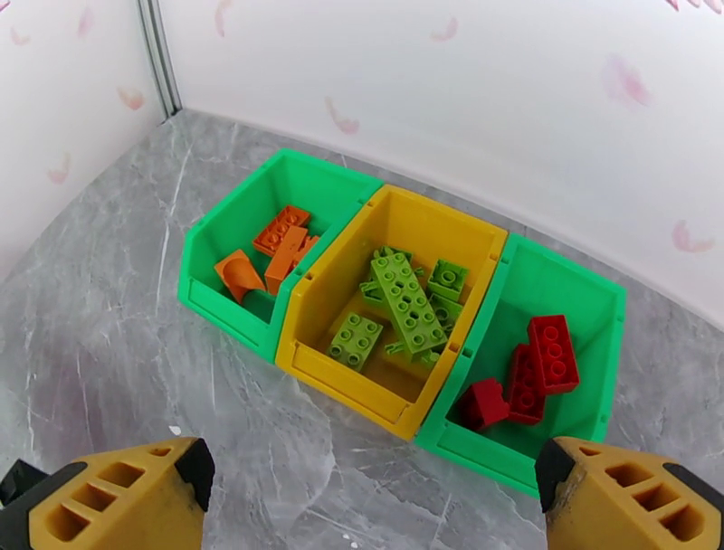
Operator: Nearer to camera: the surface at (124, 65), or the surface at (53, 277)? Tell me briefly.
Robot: The surface at (53, 277), by the look of it.
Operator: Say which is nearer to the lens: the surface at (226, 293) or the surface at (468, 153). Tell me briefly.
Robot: Closer: the surface at (226, 293)
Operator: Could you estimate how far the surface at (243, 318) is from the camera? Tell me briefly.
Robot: About 11.6 inches from the camera.
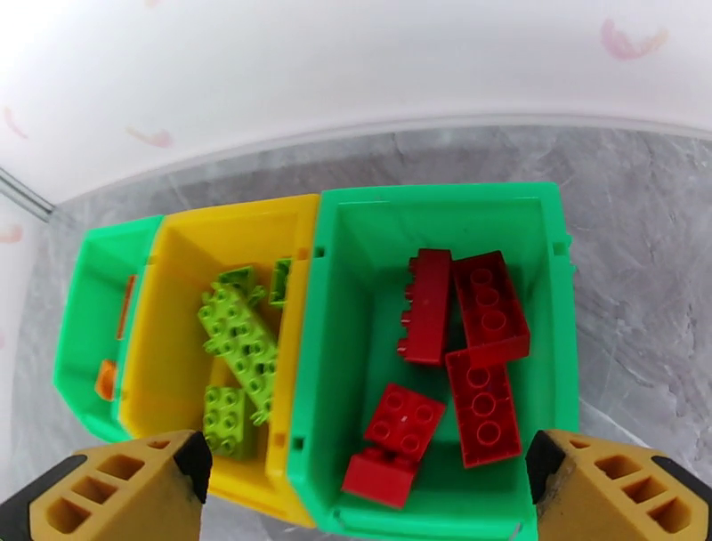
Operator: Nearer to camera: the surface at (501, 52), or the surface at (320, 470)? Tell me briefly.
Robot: The surface at (320, 470), by the look of it.
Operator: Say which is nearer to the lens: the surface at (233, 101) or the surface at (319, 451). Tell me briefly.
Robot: Closer: the surface at (319, 451)
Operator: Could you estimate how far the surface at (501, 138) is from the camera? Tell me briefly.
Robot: About 10.4 inches from the camera.
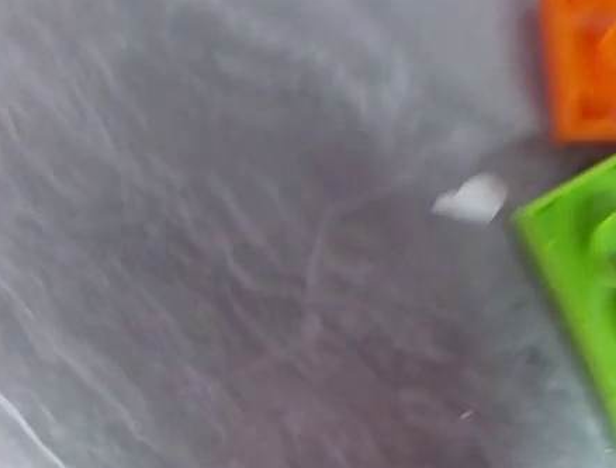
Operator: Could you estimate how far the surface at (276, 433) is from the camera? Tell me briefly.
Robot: About 4.5 inches from the camera.
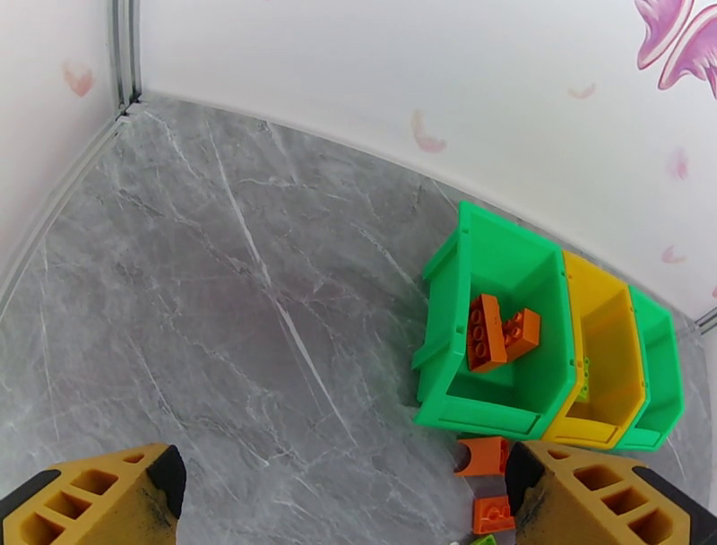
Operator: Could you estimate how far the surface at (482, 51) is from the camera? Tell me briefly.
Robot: About 12.3 inches from the camera.
